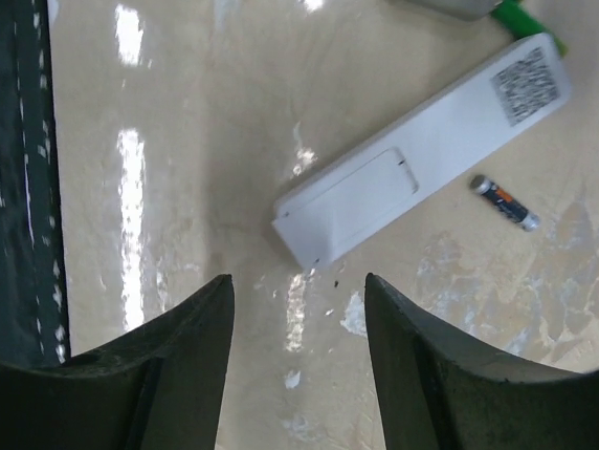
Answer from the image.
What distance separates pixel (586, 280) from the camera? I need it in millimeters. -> About 239 mm
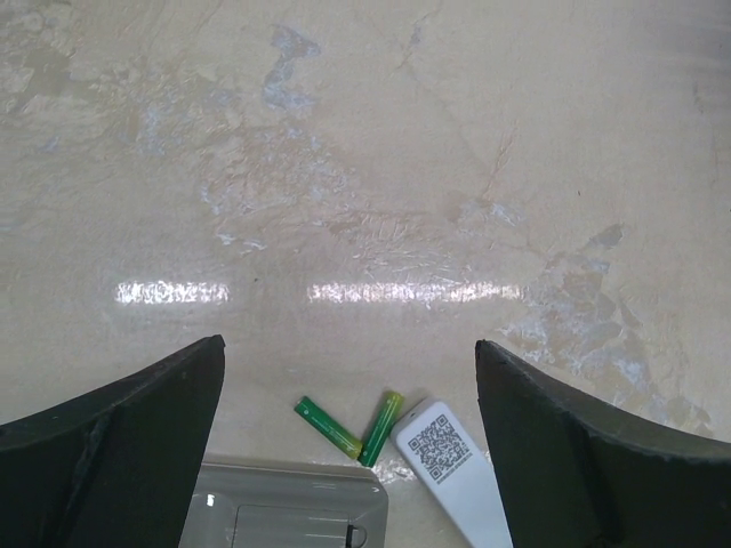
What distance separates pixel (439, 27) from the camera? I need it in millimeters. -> About 303 mm
